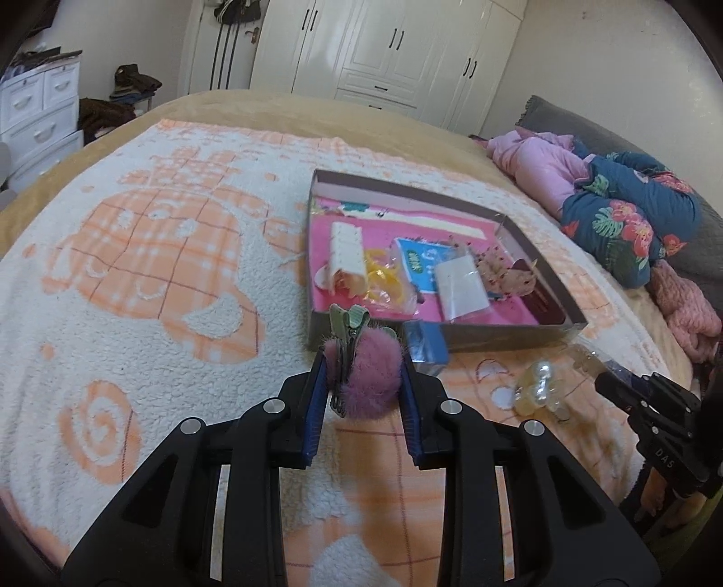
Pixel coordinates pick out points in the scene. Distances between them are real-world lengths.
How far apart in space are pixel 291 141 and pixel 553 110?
6.889ft

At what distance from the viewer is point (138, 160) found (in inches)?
11.80

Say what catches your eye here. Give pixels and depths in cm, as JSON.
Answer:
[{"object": "blue-and-white packet", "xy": [414, 259], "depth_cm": 28.2}, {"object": "blanket", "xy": [135, 289], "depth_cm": 16.1}]

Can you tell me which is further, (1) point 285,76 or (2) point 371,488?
(1) point 285,76

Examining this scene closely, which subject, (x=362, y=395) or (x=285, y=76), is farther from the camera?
(x=285, y=76)

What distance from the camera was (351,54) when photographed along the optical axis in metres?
1.822

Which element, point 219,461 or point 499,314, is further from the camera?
point 499,314

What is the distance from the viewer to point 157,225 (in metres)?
0.216

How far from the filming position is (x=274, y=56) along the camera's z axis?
170.8cm

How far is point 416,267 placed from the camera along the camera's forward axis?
276mm

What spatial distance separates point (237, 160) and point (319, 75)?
2.311 metres

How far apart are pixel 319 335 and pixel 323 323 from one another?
11 mm

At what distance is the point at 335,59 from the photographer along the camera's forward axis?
1.840m

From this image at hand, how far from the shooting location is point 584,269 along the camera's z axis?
0.448m

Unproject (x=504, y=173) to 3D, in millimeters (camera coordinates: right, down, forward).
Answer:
(613, -491, 1010)

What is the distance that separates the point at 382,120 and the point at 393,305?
1.140m

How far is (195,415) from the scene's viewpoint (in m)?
0.119

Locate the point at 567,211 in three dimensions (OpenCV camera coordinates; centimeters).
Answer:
(60.3, -22.4, 62.6)
